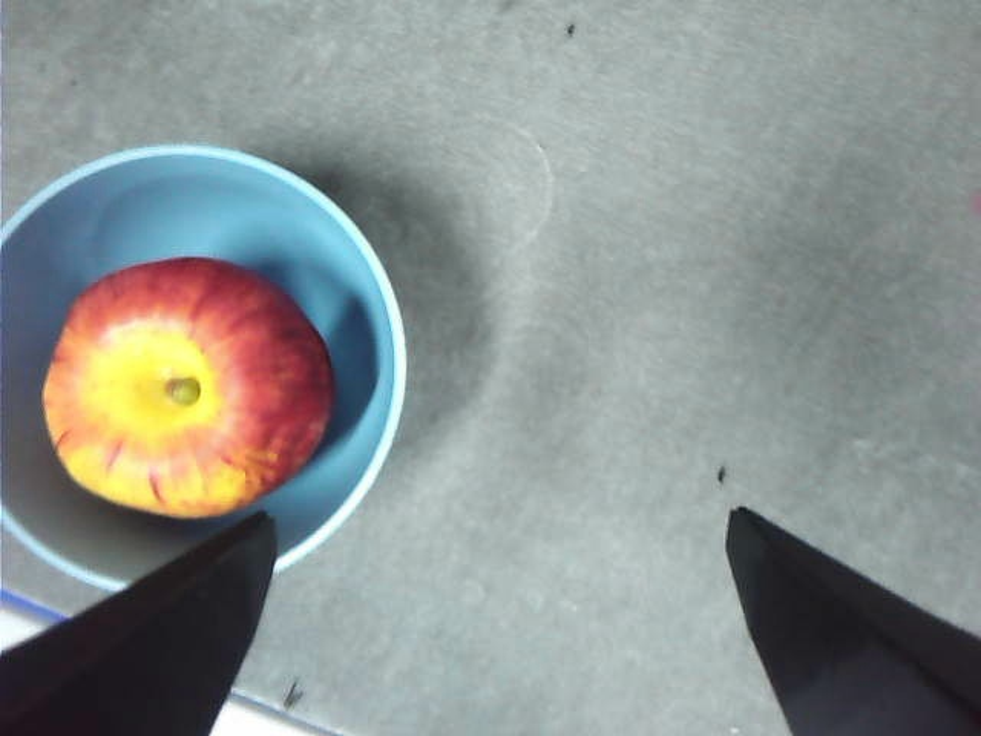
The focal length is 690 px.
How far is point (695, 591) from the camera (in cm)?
23.7
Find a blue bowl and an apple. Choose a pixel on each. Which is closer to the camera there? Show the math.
Blue bowl: pixel (138, 206), depth ≈ 20.6 cm
Apple: pixel (189, 384), depth ≈ 17.7 cm
Compare the depths: 17.7 < 20.6
Answer: apple
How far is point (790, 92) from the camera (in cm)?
24.8
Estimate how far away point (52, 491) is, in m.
0.20
